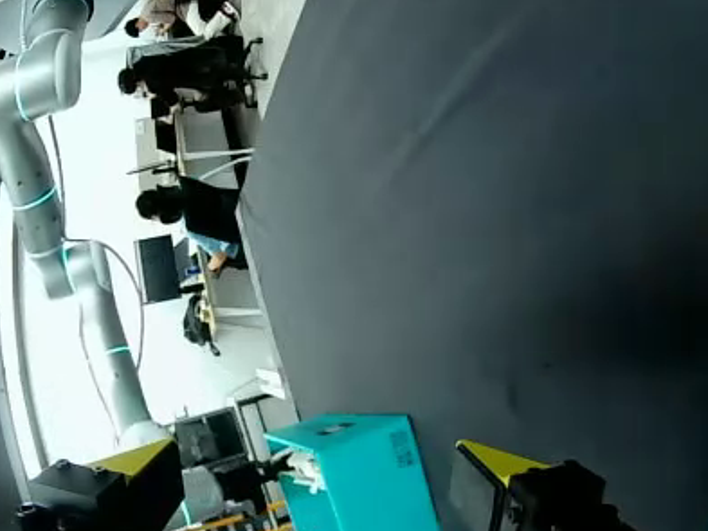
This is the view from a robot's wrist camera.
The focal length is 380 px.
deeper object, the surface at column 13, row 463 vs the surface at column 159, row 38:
surface at column 159, row 38
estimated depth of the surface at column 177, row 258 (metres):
3.08
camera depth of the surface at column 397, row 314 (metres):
0.48
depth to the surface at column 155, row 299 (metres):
2.88
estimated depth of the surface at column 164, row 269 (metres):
3.01
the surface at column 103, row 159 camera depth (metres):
3.13
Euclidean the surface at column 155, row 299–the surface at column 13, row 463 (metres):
1.89
